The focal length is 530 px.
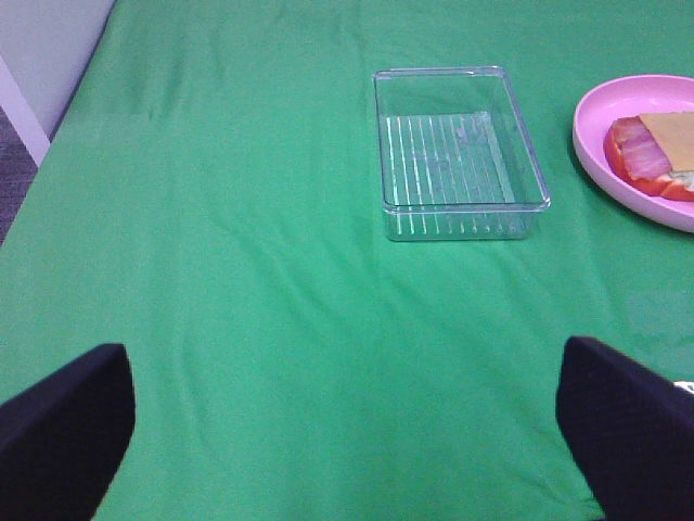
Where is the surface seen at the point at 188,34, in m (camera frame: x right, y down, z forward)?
(-0.198, -0.256, 0.681)

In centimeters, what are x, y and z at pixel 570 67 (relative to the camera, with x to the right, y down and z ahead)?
(26.1, -19.5, 62.5)

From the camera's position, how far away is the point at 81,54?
63.5 centimetres

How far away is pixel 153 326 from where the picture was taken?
1.348ft

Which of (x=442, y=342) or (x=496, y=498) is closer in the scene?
(x=496, y=498)

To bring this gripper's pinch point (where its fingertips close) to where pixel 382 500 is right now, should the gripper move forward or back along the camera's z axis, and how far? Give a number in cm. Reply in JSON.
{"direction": "forward", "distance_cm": 21.0}

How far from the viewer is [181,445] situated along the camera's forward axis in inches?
13.91

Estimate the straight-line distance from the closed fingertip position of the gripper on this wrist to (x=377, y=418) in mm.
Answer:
260

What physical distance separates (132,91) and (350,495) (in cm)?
48.4

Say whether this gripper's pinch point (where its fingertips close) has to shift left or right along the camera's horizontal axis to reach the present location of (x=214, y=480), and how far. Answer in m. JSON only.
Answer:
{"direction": "left", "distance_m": 0.082}

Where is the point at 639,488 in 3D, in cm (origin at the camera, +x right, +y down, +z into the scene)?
(5.1, 4.4, 9.4)

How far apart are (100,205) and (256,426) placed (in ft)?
0.856

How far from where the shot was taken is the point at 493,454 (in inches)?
13.70

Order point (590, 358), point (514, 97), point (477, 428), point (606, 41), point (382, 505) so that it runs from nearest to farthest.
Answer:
point (590, 358) → point (382, 505) → point (477, 428) → point (514, 97) → point (606, 41)

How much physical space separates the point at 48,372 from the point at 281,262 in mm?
187

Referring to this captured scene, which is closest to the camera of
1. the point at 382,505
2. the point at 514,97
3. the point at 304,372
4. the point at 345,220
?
the point at 382,505

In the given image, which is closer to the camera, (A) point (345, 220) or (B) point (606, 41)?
(A) point (345, 220)

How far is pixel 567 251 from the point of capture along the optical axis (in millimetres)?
454

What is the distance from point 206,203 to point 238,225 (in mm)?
42

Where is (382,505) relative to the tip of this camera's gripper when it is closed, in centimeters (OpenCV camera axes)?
(2.3, 13.2, 20.9)

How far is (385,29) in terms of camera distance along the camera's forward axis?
68.3 cm

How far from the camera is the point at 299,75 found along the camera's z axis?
622 mm

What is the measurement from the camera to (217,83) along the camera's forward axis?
61.4 centimetres

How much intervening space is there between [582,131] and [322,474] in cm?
40.0

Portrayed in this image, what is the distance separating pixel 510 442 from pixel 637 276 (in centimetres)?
18.4

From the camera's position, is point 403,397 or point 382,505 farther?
point 403,397

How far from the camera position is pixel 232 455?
1.145 feet
